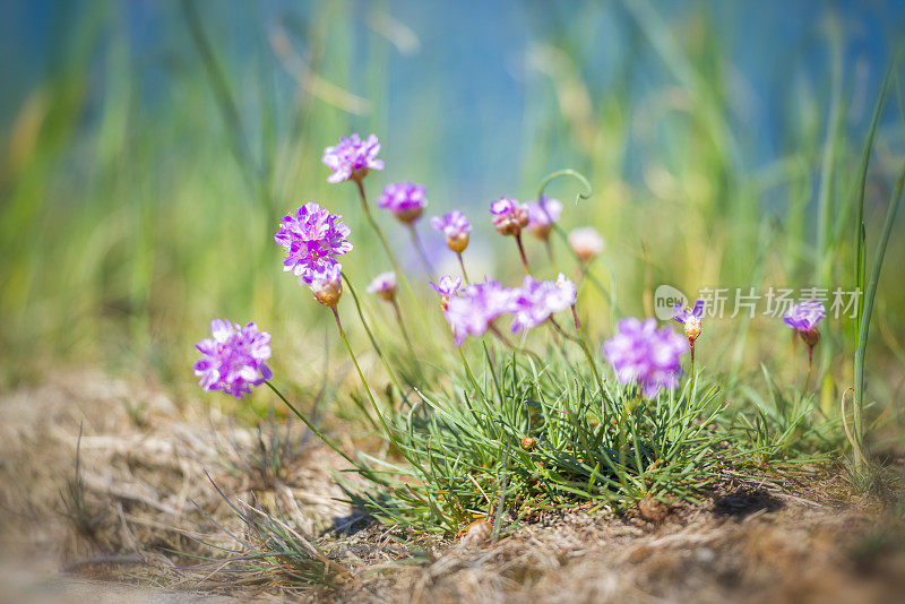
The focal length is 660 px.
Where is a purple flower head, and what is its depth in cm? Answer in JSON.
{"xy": [645, 355], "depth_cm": 15.5}
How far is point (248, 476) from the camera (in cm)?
25.5
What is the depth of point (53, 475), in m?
0.273
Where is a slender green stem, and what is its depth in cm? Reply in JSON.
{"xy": [390, 253], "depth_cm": 22.8}
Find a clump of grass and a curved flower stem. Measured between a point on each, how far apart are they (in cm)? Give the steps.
Clump of grass: pixel (541, 447), depth ≈ 20.4 cm
Curved flower stem: pixel (362, 376), depth ≈ 19.8 cm
Offset in the image plane ≈ 5.9 cm
Depth offset = 20.4 - 19.8 = 0.6 cm
Straight-line distance = sqrt(offset in the image plane^2 + depth offset^2) = sqrt(5.9^2 + 0.6^2) = 5.9 cm
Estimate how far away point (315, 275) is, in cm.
19.5
